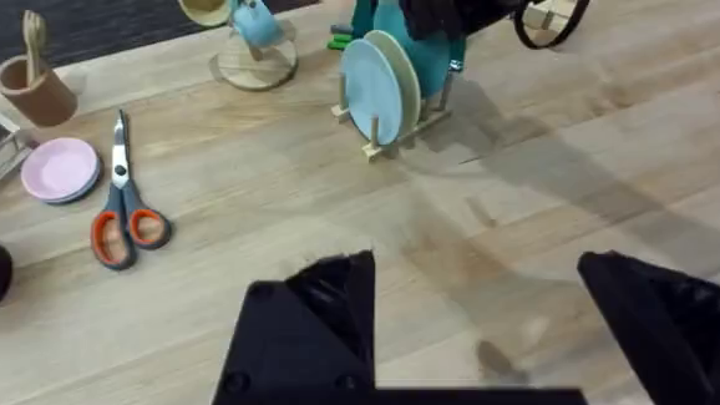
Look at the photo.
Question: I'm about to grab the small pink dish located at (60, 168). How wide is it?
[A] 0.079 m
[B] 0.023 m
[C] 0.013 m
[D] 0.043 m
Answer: A

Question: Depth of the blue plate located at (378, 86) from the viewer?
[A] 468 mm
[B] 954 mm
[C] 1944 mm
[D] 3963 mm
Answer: A

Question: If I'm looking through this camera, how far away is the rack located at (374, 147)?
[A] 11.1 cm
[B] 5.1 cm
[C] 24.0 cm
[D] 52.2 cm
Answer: D

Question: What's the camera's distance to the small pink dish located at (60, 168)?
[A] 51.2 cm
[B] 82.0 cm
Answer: A

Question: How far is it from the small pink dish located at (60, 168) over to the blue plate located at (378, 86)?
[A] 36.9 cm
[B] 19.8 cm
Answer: A

